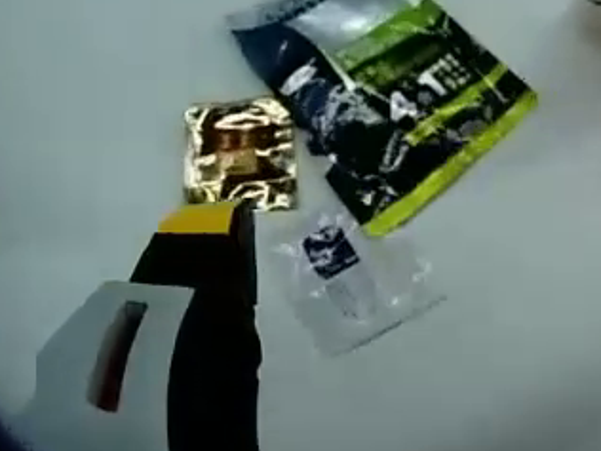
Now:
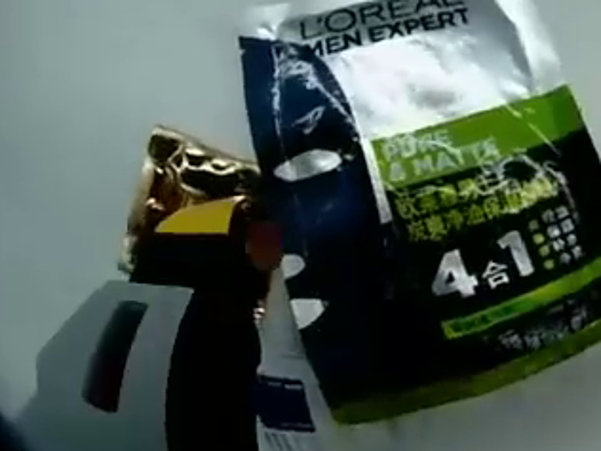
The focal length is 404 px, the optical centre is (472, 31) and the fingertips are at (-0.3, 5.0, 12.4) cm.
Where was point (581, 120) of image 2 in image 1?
[441, 10]
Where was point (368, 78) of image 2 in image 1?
[316, 25]
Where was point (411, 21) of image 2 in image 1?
out of view
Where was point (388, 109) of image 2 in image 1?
[334, 36]
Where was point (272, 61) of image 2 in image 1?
[258, 37]
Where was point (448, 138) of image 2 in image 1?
[372, 39]
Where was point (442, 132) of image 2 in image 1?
[367, 37]
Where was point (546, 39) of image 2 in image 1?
out of view
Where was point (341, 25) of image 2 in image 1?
[289, 6]
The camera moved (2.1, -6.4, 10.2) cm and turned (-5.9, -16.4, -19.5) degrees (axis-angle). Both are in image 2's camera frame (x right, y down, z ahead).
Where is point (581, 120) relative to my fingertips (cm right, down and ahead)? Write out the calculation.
In image 1: (441, 10)
Lens distortion: small
With the camera's turn undone = (441, 10) rotated by (5.9, 16.4, 19.5) degrees = (573, -22)
Shift in y = -22 − 120 = -142 px
Pixels from centre = -22 − 31 = -53 px
Depth = (focal length × move down − pixels from centre × move ahead) / shift = (404 × (-6.4) − (-53) × 10.2) / (-142) = (-2585.6 − (-540.6)) / (-142) = -2045 / (-142) = 14.4 cm
Right of the camera ≈ 4.0 cm
Down from the camera ≈ 3.3 cm
Offset = (right, down, depth) − fingertips = (4.0, 3.3, 14.4) − (-0.3, 5.0, 12.4) = (4.3, -1.7, 2.0) cm
Is that point where the fingertips would close? no
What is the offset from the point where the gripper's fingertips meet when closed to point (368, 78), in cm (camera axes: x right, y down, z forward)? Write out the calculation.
In image 1: (316, 25)
Lens distortion: small
With the camera's turn undone = (316, 25) rotated by (5.9, 16.4, 19.5) degrees = (453, -45)
Shift in y = -45 − 78 = -123 px
Pixels from centre = -45 − 31 = -76 px
Depth = (focal length × move down − pixels from centre × move ahead) / shift = (404 × (-6.4) − (-76) × 10.2) / (-123) = (-2585.6 − (-775.2)) / (-123) = -1810.4 / (-123) = 14.7 cm
Right of the camera = (x − centre x) × depth / focal length = (368 − 472) × 14.7 / 404 = -3.8 cm
Down from the camera = (y − centre y) × depth / focal length = (78 − 31) × 14.7 / 404 = 1.7 cm
Offset = (right, down, depth) − fingertips = (-3.8, 1.7, 14.7) − (-0.3, 5.0, 12.4) = (-3.5, -3.3, 2.3) cm
Is that point where the fingertips would close? no
